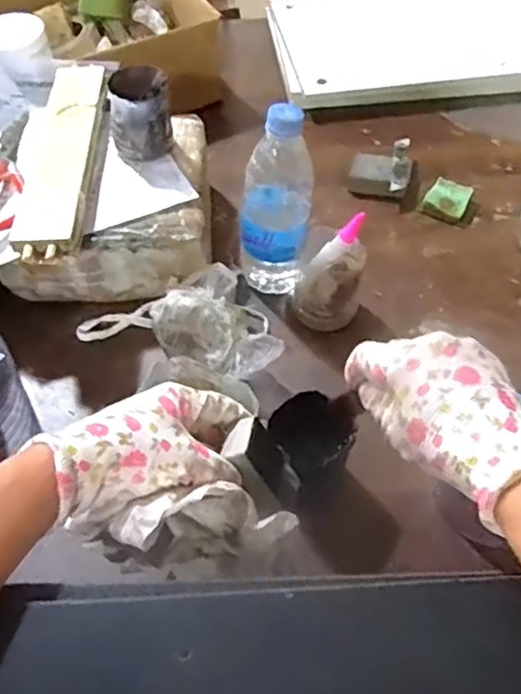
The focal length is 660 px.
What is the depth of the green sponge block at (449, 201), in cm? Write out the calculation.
Endpoints: (425, 193), (469, 209)
True span ~ 5.6 cm
Apparent span = sqrt((469 - 425)**2 + (209 - 193)**2) = 47 px
Depth = focal length * true span / apparent span = 660 * 5.6 / 47 = 78.6 cm
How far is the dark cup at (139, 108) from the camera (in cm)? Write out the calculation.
Endpoints: (134, 66), (144, 162)
True span ~ 10.2 cm
Apparent span = sqrt((144 - 134)**2 + (162 - 66)**2) = 97 px
Depth = focal length * true span / apparent span = 660 * 10.2 / 97 = 69.4 cm
